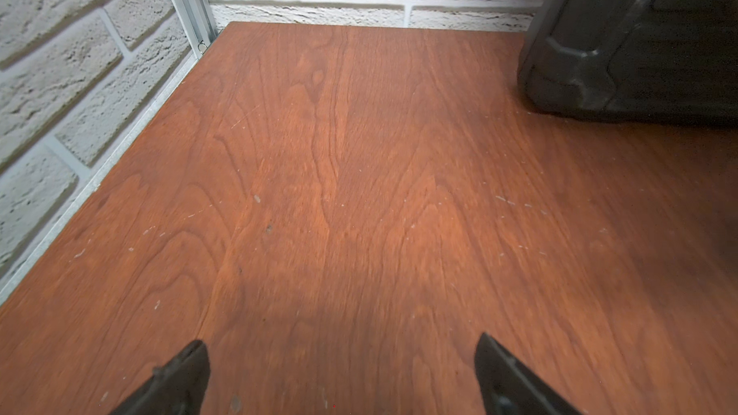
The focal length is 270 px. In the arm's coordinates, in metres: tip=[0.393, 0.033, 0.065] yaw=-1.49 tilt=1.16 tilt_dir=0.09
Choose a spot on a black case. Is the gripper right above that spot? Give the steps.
Black case: at (631, 47)
Going straight down, the gripper lands at: (347, 373)
Offset right in the image ≈ 0.190 m
Offset up in the image ≈ 0.159 m
Image right, in the arm's axes = (cos(yaw), sin(yaw)) = (cos(-1.49), sin(-1.49)) = (0.081, -0.997)
Image up, in the arm's axes = (-sin(yaw), cos(yaw)) = (0.997, 0.081)
Move = offset right × image right + offset up × image up = 0.190 × (0.081, -0.997) + 0.159 × (0.997, 0.081) = (0.174, -0.177) m
Target = tip + move = (0.393, 0.033) + (0.174, -0.177) = (0.567, -0.144) m
Distance to move = √(0.174² + (-0.177)²) = 0.248 m
Lined up (within 0.02 m)? 0.248 ≥ 0.02, so no
